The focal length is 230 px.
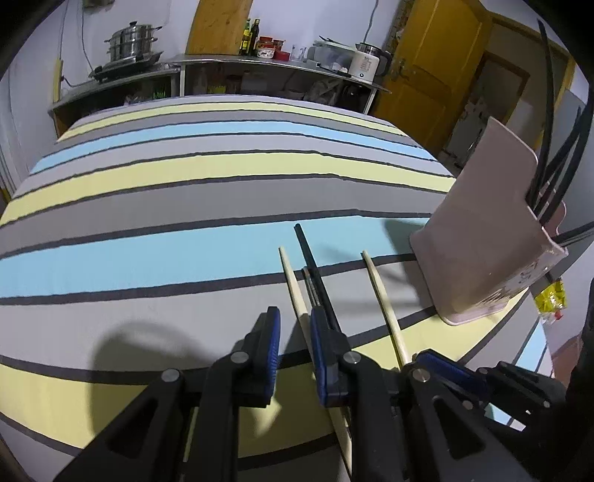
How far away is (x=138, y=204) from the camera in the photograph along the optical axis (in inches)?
5.97

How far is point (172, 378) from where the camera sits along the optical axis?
0.063m

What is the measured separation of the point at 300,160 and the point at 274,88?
1.299 metres

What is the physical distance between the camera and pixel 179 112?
274 mm

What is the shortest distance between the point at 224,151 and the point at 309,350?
20.6cm

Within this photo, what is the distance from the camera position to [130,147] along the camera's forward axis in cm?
19.9

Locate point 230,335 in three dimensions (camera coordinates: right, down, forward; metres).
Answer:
(-0.034, 0.044, 0.114)

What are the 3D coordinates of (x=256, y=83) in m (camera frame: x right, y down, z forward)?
(-0.217, -0.993, 1.050)

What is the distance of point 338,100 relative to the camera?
49.85 inches

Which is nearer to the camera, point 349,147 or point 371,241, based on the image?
point 371,241

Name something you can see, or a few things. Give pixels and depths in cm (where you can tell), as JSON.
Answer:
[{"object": "yellow packet", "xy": [553, 297]}, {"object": "striped tablecloth", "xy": [186, 208], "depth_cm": 15.9}, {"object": "steel counter", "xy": [260, 63], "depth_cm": 72.0}]

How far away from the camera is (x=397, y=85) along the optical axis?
3.310ft

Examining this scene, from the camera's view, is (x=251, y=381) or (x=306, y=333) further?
(x=306, y=333)

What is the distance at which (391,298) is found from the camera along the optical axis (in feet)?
0.490

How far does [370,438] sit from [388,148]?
401 mm

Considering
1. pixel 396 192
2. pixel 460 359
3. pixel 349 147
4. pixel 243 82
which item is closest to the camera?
pixel 460 359

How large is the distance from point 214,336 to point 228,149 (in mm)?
191

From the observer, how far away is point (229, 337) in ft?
0.371
